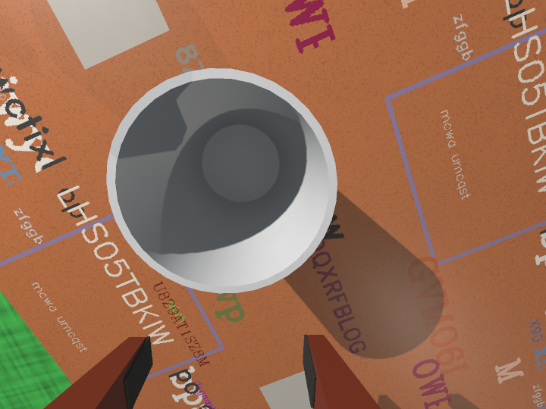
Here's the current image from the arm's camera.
- what is distance between the surface at <388, 366> and the cup at pixel <221, 180>
(Unit: centimetres)
= 20.8
- what is distance between the surface at <166, 392> and the surface at <402, 278>
(Unit: centimetres)
= 21.4
- what is distance between the surface at <287, 192> and the surface at <115, 85>
(Unit: centimetres)
= 12.7
- what is distance between the surface at <133, 162> and the surface at <159, 23>
(Unit: centimetres)
= 11.1
- Compared to the surface at <133, 162>, how much farther from the lens is the cup at pixel <221, 180> in centimetres?
= 8.2
